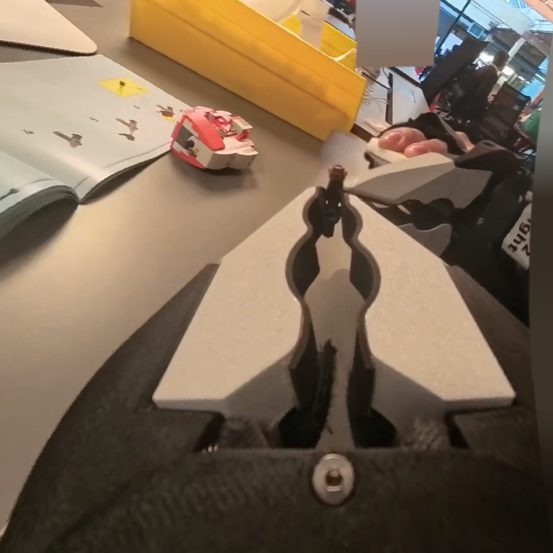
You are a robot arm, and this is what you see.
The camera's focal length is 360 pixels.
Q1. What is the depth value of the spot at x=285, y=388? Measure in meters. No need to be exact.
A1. I'd estimate 0.07 m.

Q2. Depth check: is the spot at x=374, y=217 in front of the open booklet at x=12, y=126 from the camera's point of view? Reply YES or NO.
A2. YES

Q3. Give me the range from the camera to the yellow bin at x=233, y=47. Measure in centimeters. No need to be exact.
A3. Around 41 cm.

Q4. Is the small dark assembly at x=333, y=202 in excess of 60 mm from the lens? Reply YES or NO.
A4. YES

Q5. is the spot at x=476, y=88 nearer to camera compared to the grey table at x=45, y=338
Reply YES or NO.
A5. NO

